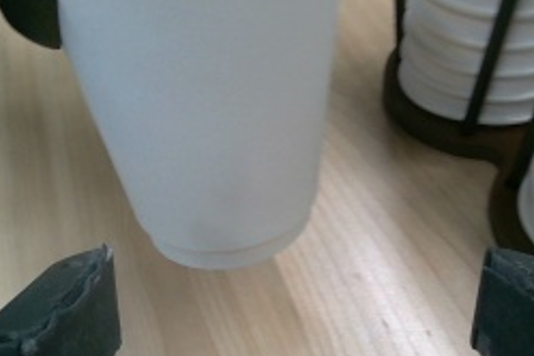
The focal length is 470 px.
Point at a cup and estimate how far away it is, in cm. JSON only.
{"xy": [204, 63], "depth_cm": 9.7}
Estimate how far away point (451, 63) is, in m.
0.208
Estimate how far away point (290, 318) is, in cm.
20.3
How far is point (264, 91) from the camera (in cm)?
10.4
